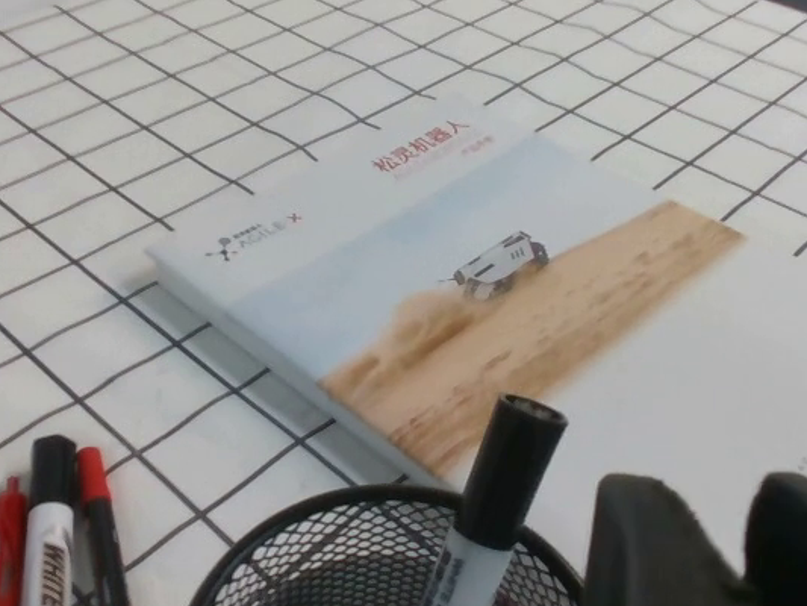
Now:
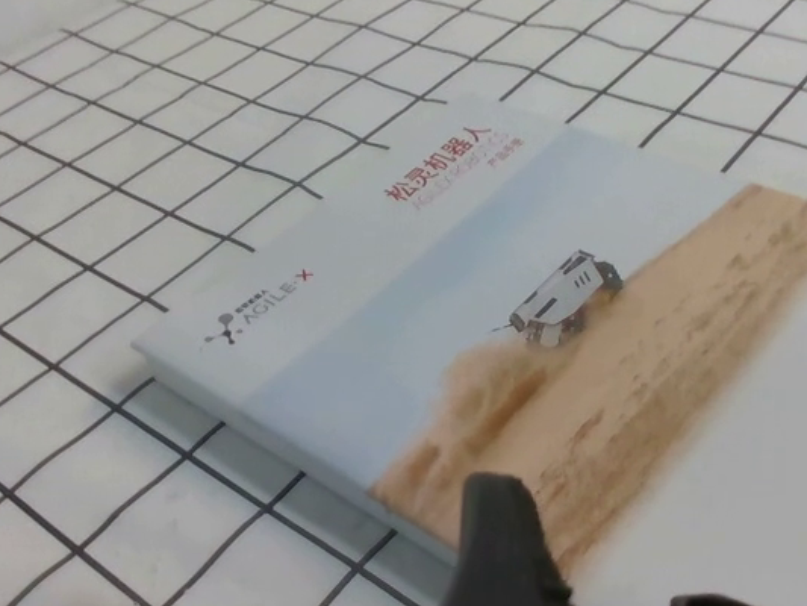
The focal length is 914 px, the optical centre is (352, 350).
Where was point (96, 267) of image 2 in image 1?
[119, 189]
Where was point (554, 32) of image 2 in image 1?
[541, 55]
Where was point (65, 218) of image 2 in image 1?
[98, 146]
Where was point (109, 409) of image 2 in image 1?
[117, 301]
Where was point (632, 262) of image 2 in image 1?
[559, 246]
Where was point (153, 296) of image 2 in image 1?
[165, 218]
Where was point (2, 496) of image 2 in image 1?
[21, 353]
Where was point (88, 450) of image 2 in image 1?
[96, 329]
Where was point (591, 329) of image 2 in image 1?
[516, 291]
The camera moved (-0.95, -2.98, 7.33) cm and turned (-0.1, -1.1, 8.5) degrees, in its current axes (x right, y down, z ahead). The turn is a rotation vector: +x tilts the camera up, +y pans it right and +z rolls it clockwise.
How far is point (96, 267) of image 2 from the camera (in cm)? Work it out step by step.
Same point in image 1: (119, 189)
Lens distortion: small
With the camera's turn undone = (119, 189) rotated by (0.1, 1.1, -8.5) degrees = (116, 223)
Shift in y = 223 - 267 = -44 px
Pixels from centre = 223 - 350 = -127 px
Depth = (focal length × move down - pixels from centre × move ahead) / shift = (914 × (-2.98) - (-127) × 7.33) / (-44) = (-2723.72 - (-930.91)) / (-44) = -1792.81 / (-44) = 40.7 cm
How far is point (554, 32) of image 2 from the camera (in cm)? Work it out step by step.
Same point in image 1: (541, 55)
Lens distortion: small
With the camera's turn undone = (541, 55) rotated by (0.1, 1.1, -8.5) degrees = (513, 26)
Shift in x = 513 - 554 = -41 px
Pixels from centre = 513 - 352 = 161 px
Depth = (focal length × move right - pixels from centre × move ahead) / shift = (914 × (-0.95) - 161 × 7.33) / (-41) = (-868.3 - 1180.13) / (-41) = -2048.43 / (-41) = 50.0 cm
